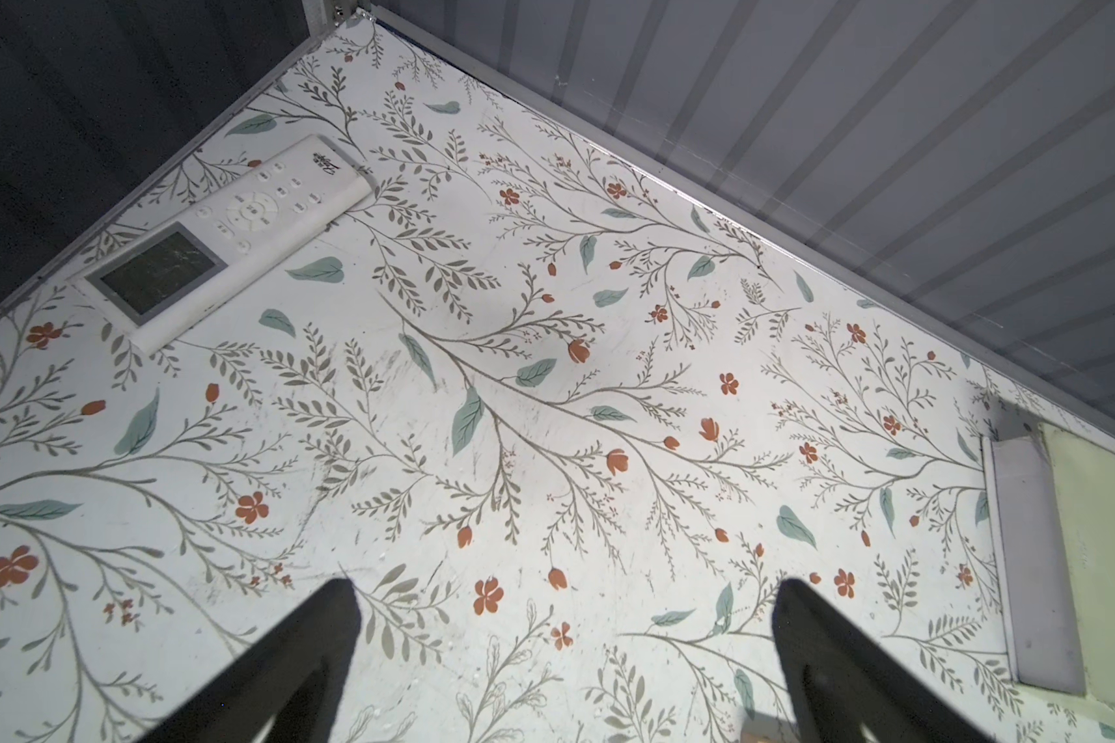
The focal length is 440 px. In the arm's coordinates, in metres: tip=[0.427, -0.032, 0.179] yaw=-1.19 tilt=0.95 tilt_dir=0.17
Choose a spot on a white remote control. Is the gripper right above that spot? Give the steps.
White remote control: pixel (157, 285)
Going straight down, the gripper lands at: (479, 588)
Gap right in the image: about -0.184 m
Gap up in the image: about 0.136 m
Image right, in the arm's axes = (cos(yaw), sin(yaw)) = (cos(-1.19), sin(-1.19)) = (0.372, -0.928)
Image up, in the arm's axes = (-sin(yaw), cos(yaw)) = (0.928, 0.372)
Move = gap right * image right + gap up * image up = -0.184 * (0.372, -0.928) + 0.136 * (0.928, 0.372) = (0.058, 0.221) m
New position = tip + move = (0.427, -0.032) + (0.058, 0.221) = (0.485, 0.189) m
Length of the move = sqrt(0.058^2 + 0.221^2) = 0.228 m
Lined up (within 0.02 m)? 0.228 >= 0.02, so no
